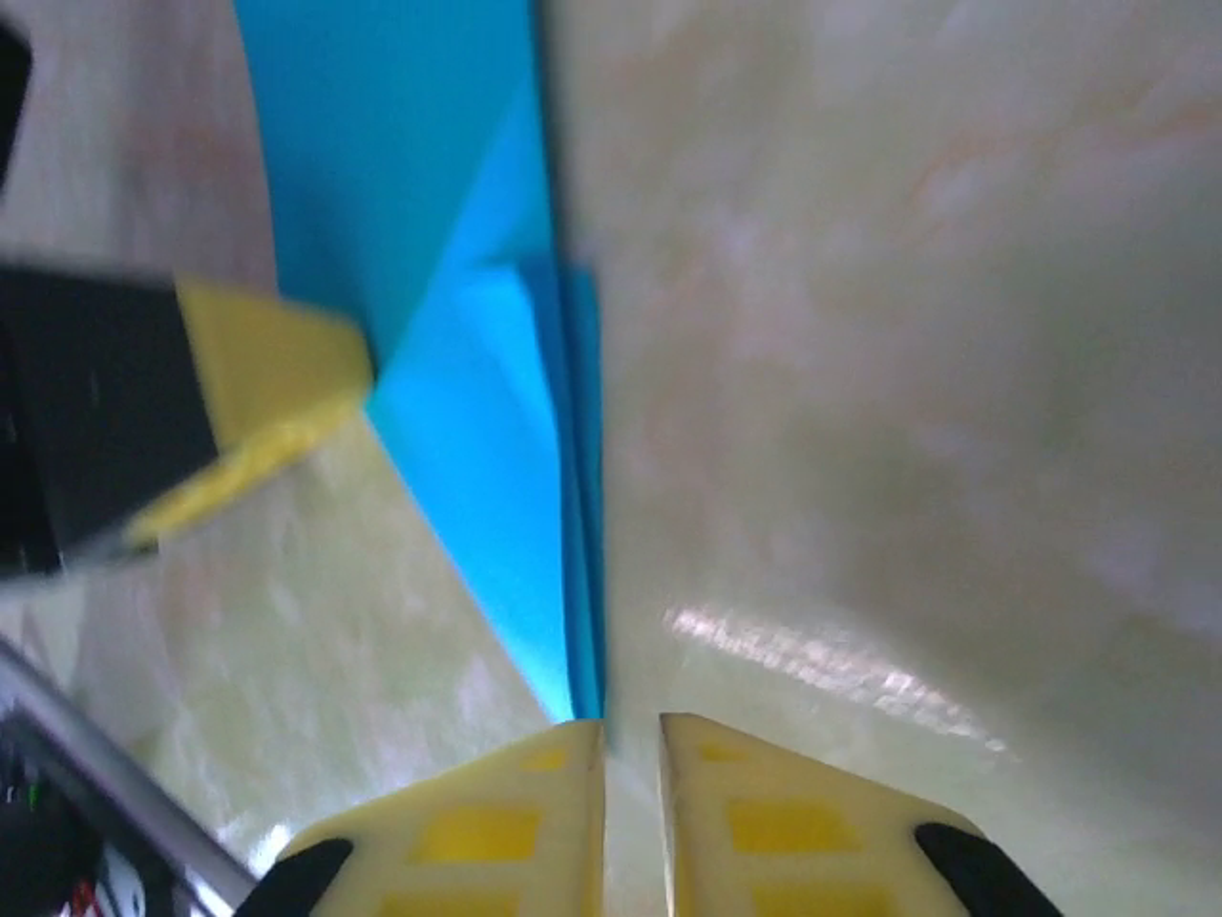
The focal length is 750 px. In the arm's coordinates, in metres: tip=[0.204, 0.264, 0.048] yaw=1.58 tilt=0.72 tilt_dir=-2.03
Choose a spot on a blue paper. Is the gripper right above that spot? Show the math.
Blue paper: at (401, 119)
Spot straight below the gripper: (768, 657)
Gap right in the image ≈ -0.082 m
Gap up in the image ≈ 0.101 m
Image right, in the arm's axes = (cos(yaw), sin(yaw)) = (cos(1.58), sin(1.58)) = (-0.009, 1.000)
Image up, in the arm's axes = (-sin(yaw), cos(yaw)) = (-1.000, -0.009)
Move = gap right × image right + gap up × image up = -0.082 × (-0.009, 1.000) + 0.101 × (-1.000, -0.009) = (-0.100, -0.083) m
Goal = tip + move = (0.204, 0.264) + (-0.100, -0.083) = (0.104, 0.181) m
Length of the move = √((-0.100)² + (-0.083)²) = 0.130 m
Lined up (within 0.02 m)? 0.130 ≥ 0.02, so no
